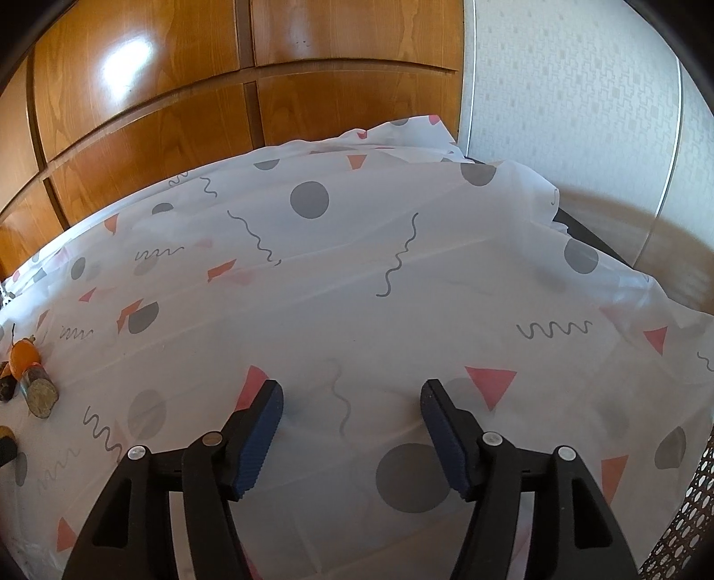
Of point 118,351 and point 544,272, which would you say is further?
point 544,272

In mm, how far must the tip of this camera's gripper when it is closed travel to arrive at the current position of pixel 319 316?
46

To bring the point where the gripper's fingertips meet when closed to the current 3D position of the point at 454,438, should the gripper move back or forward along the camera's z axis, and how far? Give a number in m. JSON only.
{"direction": "back", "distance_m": 0.053}

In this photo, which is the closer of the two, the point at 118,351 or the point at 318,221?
the point at 118,351

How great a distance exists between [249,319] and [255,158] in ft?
1.01

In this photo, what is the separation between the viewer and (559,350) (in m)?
0.13

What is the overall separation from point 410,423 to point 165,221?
11.83 inches

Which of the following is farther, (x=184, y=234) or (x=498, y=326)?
(x=184, y=234)

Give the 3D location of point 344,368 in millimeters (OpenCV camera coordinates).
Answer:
(-3, 28, 132)

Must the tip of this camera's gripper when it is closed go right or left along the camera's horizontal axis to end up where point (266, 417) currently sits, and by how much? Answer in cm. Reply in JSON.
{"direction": "left", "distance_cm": 3.4}

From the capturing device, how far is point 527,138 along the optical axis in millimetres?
315

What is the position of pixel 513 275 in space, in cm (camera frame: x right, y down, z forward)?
(12.0, -2.7, 17.5)

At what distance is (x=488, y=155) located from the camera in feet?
1.34

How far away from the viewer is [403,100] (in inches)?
14.42

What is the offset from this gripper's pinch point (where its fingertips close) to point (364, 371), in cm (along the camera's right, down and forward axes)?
(0.6, -0.8, 0.2)

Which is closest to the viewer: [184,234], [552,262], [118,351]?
[118,351]

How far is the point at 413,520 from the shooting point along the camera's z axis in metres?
0.08

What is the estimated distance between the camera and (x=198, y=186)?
0.25 meters

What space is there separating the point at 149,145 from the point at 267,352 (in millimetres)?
397

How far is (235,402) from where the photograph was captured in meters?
0.12

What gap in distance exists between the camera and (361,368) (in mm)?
132

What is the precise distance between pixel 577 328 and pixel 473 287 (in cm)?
8.3

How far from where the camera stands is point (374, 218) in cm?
20.2

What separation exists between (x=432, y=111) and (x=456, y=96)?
7.5 cm

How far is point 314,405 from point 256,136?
408mm

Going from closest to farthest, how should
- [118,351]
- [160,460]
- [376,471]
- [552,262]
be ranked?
[160,460] < [376,471] < [118,351] < [552,262]

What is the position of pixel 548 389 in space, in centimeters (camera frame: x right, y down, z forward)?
(10.6, 4.2, 11.4)
